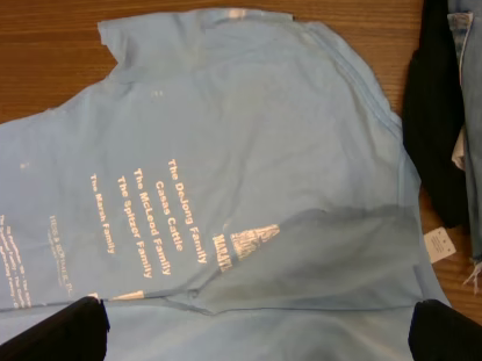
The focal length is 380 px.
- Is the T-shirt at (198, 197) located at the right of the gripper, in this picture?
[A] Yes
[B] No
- B
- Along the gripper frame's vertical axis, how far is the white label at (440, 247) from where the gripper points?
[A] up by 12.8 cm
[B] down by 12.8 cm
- B
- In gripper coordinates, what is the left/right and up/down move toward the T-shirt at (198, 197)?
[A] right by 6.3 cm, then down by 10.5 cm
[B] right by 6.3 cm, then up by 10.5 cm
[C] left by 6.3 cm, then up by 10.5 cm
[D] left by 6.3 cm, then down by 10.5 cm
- D
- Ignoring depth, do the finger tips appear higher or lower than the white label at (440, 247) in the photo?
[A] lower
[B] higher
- A
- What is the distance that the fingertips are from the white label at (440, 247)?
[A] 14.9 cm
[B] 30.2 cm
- B
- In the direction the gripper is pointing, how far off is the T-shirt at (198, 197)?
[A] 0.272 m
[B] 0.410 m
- A
